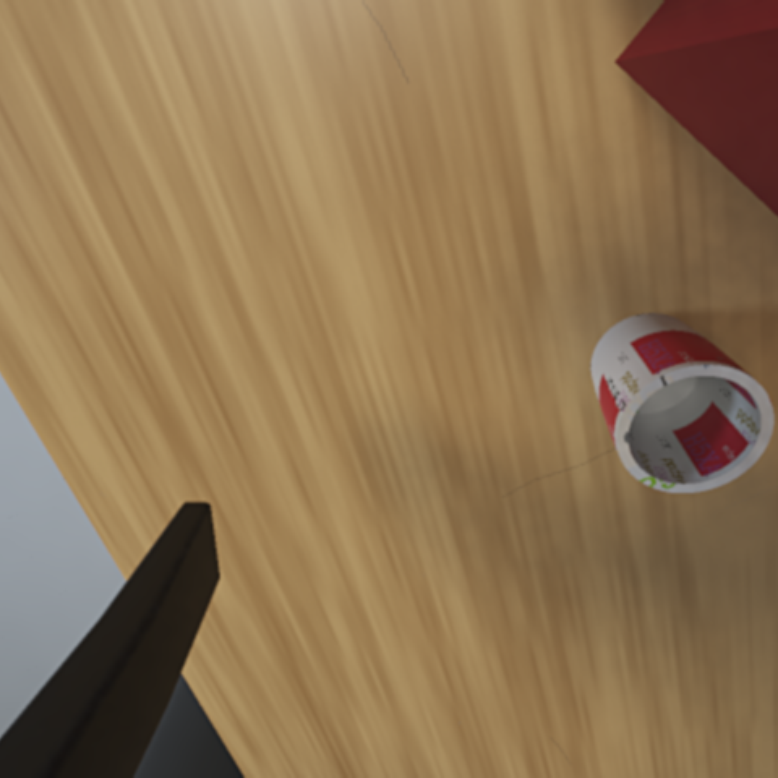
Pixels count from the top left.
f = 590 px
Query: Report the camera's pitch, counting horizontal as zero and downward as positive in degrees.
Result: 63°
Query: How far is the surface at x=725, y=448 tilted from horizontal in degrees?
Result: 89°
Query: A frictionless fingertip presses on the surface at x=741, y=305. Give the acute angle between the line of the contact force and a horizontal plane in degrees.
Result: 90°
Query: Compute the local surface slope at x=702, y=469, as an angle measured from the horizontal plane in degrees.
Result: 89°
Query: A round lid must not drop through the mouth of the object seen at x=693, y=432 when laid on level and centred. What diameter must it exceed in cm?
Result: 2.6 centimetres
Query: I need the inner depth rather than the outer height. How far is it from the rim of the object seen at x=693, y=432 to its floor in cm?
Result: 3.0 centimetres
